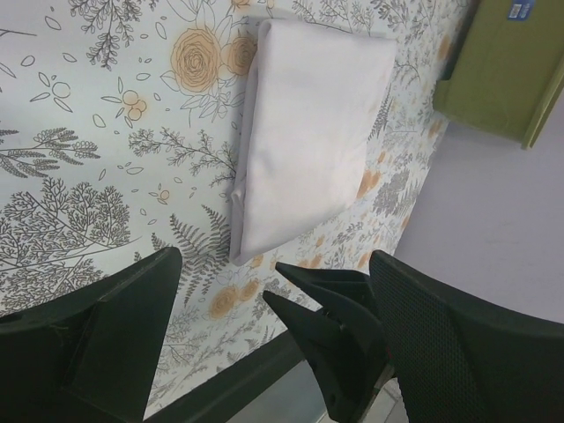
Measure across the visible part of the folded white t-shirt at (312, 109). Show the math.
Real size ≈ 20.8 cm
Edges: (285, 242), (329, 27)
Apparent size = √((329 − 285)² + (242 − 27)²) = 219 px
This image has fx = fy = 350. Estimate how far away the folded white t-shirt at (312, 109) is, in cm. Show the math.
Distance = focal length × real size / apparent size = 350 × 20.8 / 219 = 33.2 cm
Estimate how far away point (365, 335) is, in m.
0.233
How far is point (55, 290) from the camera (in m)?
0.211
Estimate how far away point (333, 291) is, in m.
0.288
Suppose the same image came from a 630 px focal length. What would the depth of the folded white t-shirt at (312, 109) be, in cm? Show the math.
Distance = focal length × real size / apparent size = 630 × 20.8 / 219 = 59.8 cm
